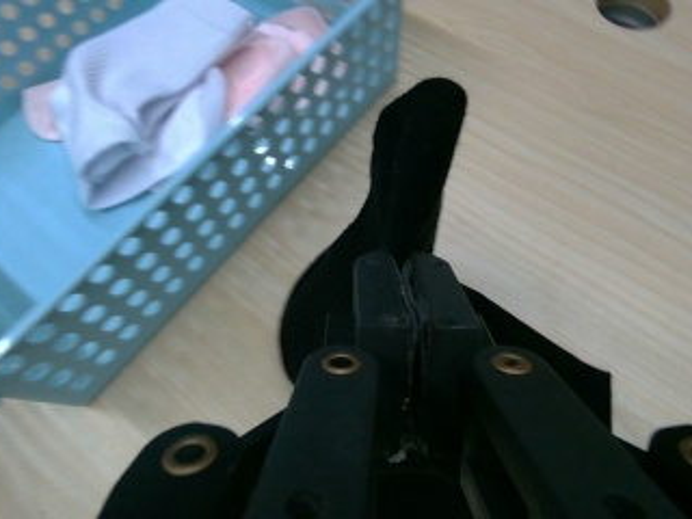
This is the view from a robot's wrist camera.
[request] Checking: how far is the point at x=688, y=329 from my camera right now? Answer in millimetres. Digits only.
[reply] 227
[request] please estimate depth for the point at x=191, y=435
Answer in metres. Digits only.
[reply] 0.061
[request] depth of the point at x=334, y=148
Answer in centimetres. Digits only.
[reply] 28.8
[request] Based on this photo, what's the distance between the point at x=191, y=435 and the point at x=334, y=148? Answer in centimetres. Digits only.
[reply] 24.5
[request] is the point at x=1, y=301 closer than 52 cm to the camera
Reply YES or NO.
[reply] YES
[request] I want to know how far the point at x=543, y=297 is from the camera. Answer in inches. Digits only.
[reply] 9.4
